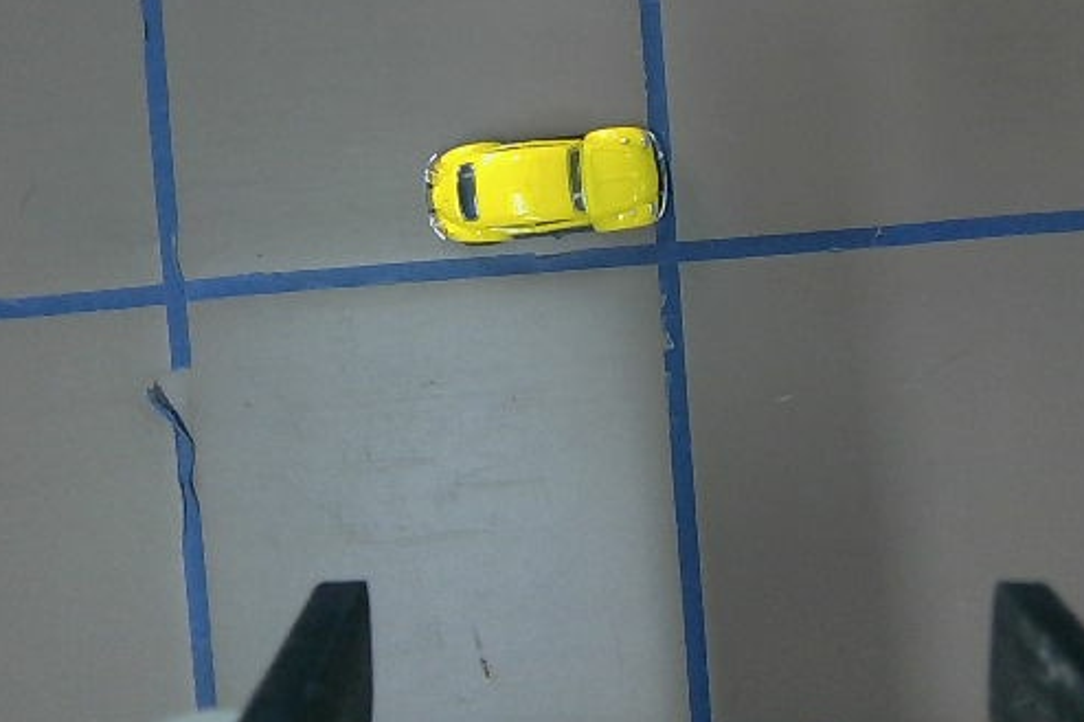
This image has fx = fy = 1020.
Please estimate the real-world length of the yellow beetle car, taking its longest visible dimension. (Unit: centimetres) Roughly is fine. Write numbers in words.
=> eleven centimetres
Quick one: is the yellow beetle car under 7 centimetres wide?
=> yes
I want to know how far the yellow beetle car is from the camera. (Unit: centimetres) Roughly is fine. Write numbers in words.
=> forty-five centimetres
